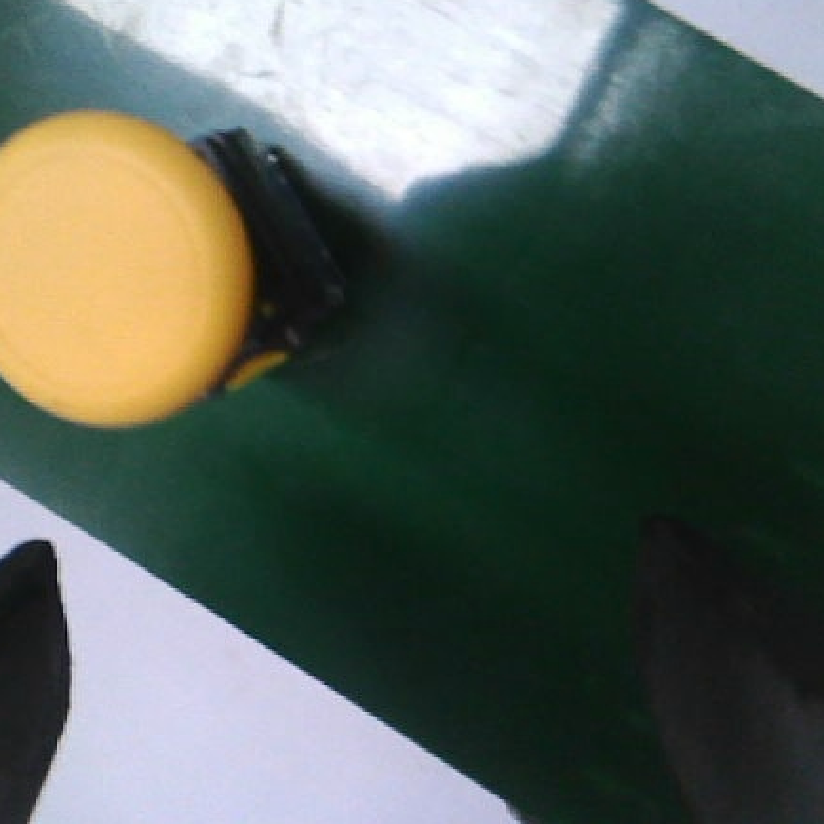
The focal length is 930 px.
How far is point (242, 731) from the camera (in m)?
0.278
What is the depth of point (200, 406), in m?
0.193
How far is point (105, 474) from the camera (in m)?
0.198
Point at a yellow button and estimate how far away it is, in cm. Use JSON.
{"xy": [103, 259], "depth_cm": 11.3}
